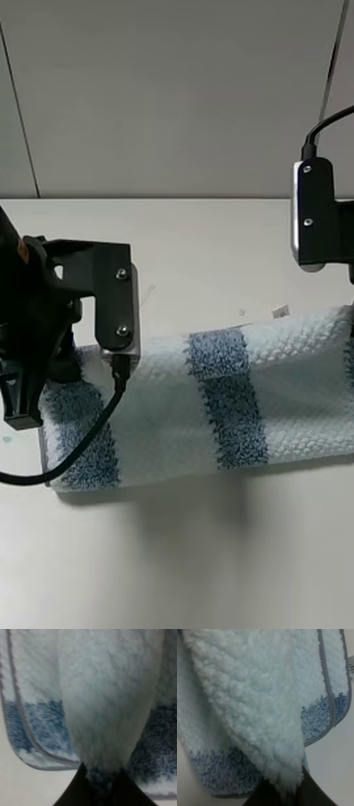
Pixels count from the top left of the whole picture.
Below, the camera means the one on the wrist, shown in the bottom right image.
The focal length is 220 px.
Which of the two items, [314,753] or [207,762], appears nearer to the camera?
[207,762]

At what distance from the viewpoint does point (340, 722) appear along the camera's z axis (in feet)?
0.83

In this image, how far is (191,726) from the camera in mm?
195

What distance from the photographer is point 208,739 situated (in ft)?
0.65

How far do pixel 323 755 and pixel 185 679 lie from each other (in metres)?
0.17

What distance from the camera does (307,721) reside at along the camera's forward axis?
0.22m

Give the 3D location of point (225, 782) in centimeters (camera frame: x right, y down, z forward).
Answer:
(-3.7, 6.0, 20.9)

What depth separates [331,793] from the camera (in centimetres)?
27.9

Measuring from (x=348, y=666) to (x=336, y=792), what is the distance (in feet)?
0.52

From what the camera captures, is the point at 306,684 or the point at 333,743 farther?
the point at 333,743

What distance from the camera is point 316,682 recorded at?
212 mm

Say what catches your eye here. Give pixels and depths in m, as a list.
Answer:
- grey binding (332, 703): 0.221 m

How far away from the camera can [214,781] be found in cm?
20.9

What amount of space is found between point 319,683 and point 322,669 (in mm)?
13

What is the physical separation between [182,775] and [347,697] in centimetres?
18.0

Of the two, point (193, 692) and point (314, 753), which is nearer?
point (193, 692)

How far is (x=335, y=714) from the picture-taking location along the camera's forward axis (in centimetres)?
22.5

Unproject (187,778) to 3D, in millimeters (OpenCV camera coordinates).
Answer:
(-75, 59, 225)
